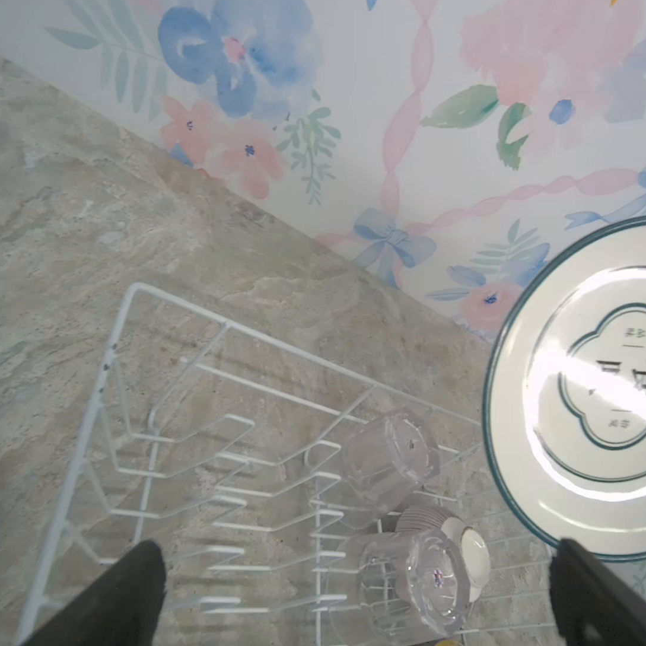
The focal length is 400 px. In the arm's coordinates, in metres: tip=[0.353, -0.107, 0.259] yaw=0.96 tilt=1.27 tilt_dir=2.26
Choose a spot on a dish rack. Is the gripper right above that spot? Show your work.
Dish rack: at (219, 420)
Spot straight below the gripper: (79, 643)
Offset right in the picture ≈ 0.050 m
Offset up in the picture ≈ 0.151 m
Picture right, in the arm's axes = (cos(yaw), sin(yaw)) = (cos(0.96), sin(0.96)) = (0.574, 0.819)
Picture up, in the arm's axes = (-sin(yaw), cos(yaw)) = (-0.819, 0.574)
Move = offset right * picture right + offset up * picture up = 0.050 * (0.574, 0.819) + 0.151 * (-0.819, 0.574) = (-0.095, 0.128) m
Target = tip + move = (0.353, -0.107) + (-0.095, 0.128) = (0.258, 0.021) m
Distance to move = sqrt((-0.095)^2 + 0.128^2) = 0.159 m
Lined up (within 0.02 m)? 0.159 >= 0.02, so no
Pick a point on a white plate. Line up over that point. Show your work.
White plate: at (642, 376)
Spot straight below the gripper: (79, 643)
Offset right in the picture ≈ 0.175 m
Offset up in the picture ≈ 0.103 m
Picture right, in the arm's axes = (cos(yaw), sin(yaw)) = (cos(0.96), sin(0.96)) = (0.574, 0.819)
Picture up, in the arm's axes = (-sin(yaw), cos(yaw)) = (-0.819, 0.574)
Move = offset right * picture right + offset up * picture up = 0.175 * (0.574, 0.819) + 0.103 * (-0.819, 0.574) = (0.016, 0.202) m
Target = tip + move = (0.353, -0.107) + (0.016, 0.202) = (0.369, 0.095) m
Distance to move = sqrt(0.016^2 + 0.202^2) = 0.203 m
Lined up before moving (within 0.02 m)? 0.203 >= 0.02, so no
